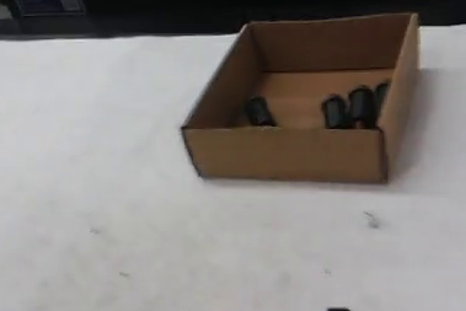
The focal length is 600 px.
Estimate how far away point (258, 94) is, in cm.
54.6
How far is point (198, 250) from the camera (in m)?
0.419
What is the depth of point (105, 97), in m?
0.603
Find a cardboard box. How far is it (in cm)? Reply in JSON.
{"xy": [294, 63], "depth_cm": 56.0}
